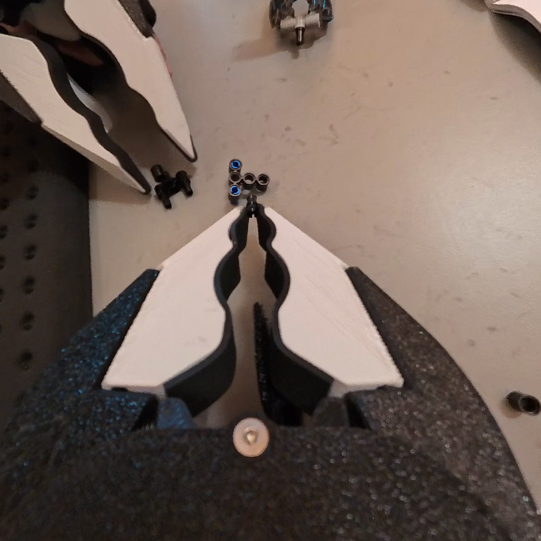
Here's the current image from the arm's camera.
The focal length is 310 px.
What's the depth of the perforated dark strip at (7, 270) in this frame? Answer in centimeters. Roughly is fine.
The depth is 18 cm.
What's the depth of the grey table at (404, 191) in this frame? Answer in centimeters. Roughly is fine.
The depth is 16 cm.
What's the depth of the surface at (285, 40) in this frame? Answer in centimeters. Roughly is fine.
The depth is 20 cm.
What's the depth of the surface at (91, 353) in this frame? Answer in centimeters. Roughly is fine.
The depth is 7 cm.
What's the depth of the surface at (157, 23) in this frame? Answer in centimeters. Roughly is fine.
The depth is 23 cm.
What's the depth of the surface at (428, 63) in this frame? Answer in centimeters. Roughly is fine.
The depth is 17 cm.
